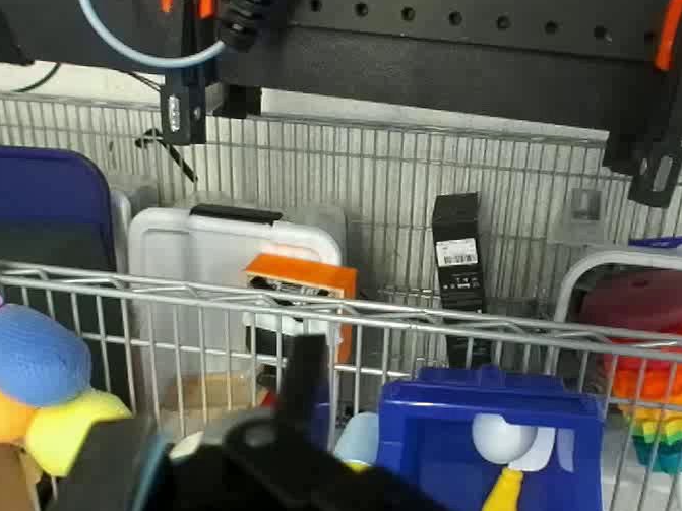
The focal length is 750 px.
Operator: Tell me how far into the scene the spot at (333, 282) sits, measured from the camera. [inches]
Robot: 36.6 in
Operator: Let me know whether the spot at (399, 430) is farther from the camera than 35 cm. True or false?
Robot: true
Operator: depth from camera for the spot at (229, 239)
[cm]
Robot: 97.9 cm
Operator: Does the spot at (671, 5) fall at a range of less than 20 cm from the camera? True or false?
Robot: false
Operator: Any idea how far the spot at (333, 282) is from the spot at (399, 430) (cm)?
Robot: 47.6 cm
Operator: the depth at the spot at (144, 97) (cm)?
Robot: 124.9 cm
